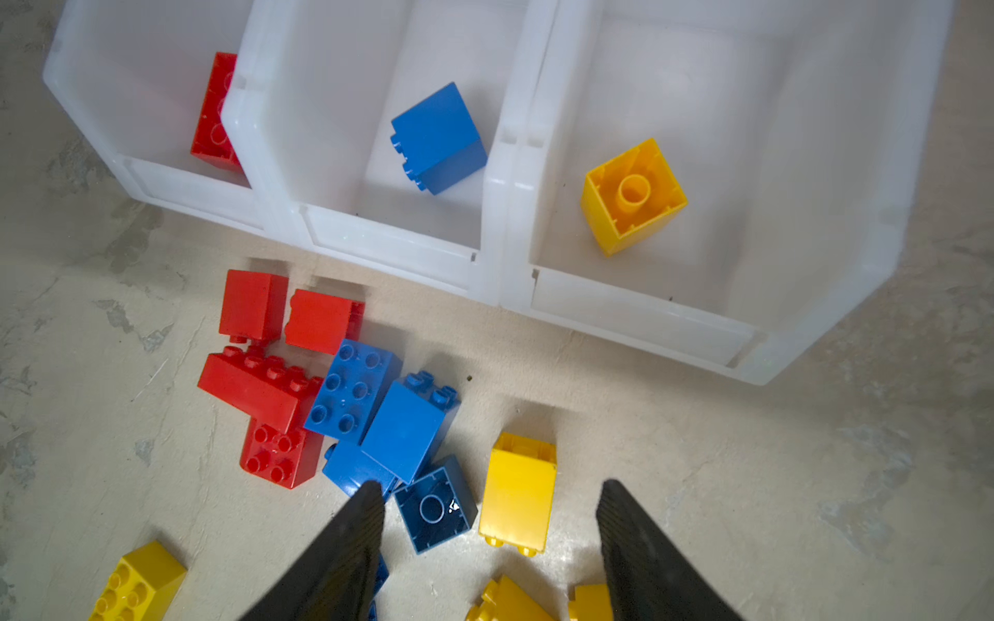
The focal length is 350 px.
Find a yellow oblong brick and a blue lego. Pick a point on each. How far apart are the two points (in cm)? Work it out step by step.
Yellow oblong brick: at (519, 494), depth ≈ 16.4 cm
Blue lego: at (438, 137), depth ≈ 18.0 cm
Offset across the image ≈ 16.9 cm
Depth offset = 18.0 - 16.4 = 1.6 cm
Total distance = √(offset across the image² + depth offset²) = √(16.9² + 1.6²) = 17.0 cm
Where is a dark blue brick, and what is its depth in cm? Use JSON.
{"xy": [435, 507], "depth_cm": 18.5}
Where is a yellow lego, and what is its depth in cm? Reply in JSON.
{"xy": [634, 195], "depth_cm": 16.0}
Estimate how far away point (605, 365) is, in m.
0.19
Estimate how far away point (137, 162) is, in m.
0.20
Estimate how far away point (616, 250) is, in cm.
17.6
